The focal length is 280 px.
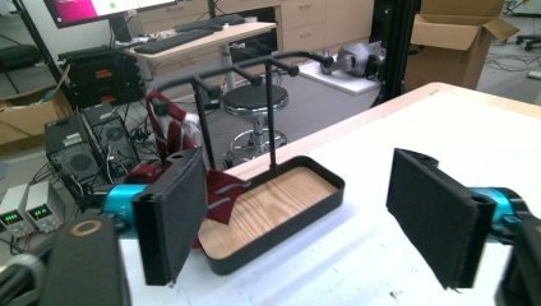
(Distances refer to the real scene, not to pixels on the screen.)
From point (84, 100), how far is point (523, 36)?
14.845 ft

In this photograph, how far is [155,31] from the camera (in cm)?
217.2

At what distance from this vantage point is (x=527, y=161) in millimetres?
419

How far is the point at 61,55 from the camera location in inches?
85.25

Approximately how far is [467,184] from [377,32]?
3.771 metres

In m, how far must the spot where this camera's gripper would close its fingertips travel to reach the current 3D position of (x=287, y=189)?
0.289

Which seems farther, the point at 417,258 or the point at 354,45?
the point at 354,45

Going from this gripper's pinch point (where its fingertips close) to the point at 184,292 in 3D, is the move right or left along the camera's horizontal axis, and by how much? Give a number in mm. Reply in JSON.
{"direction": "left", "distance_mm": 101}

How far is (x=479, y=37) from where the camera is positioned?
1.677m

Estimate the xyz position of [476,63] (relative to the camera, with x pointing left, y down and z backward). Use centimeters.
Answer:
(-137.0, -60.0, -182.7)

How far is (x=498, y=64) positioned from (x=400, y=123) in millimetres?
2915

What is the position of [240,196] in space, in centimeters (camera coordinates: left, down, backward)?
(4.3, 6.2, -39.3)

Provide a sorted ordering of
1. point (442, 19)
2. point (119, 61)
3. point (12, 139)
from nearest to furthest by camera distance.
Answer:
point (12, 139) < point (442, 19) < point (119, 61)

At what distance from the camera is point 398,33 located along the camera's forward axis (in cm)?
134.7

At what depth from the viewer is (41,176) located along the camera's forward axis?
1682mm

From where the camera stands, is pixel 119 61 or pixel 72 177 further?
pixel 119 61

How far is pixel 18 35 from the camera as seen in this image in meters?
2.149

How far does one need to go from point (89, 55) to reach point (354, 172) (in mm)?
2539

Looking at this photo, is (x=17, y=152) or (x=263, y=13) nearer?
(x=17, y=152)

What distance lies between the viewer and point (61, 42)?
2330 millimetres

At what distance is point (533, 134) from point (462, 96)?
21.4 centimetres

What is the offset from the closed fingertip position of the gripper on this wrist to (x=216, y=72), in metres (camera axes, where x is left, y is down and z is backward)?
(0.066, -0.092, -0.176)

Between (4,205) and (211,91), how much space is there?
153.3 cm

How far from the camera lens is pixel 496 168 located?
1.345ft

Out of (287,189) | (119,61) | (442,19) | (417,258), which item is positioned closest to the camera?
(417,258)

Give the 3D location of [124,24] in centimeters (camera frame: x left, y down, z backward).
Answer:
(78.4, -68.8, -147.2)

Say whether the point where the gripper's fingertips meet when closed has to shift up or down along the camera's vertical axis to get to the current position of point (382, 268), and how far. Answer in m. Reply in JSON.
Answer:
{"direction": "down", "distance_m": 0.116}
